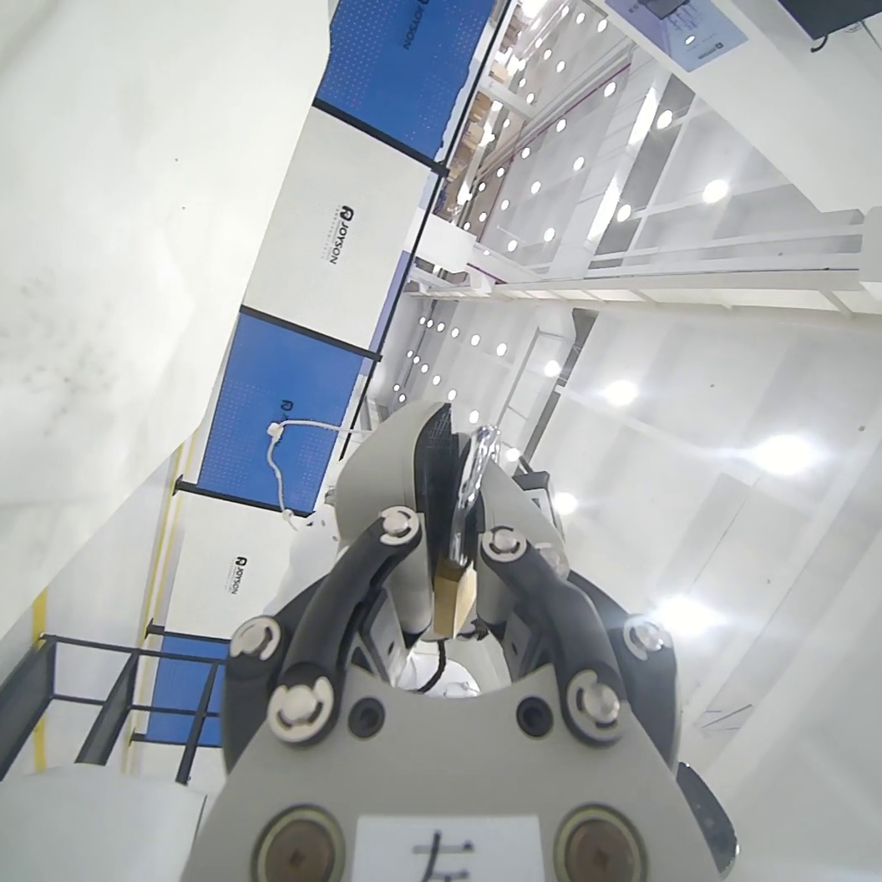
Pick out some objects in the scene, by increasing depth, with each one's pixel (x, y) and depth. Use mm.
- blue partition panel: [399, 68]; 2432 mm
- blue partition panel: [276, 372]; 2952 mm
- blue partition panel: [178, 684]; 3823 mm
- ceiling light: [783, 454]; 4087 mm
- ceiling light: [717, 190]; 4268 mm
- ceiling light: [645, 117]; 4958 mm
- ceiling light: [620, 392]; 5359 mm

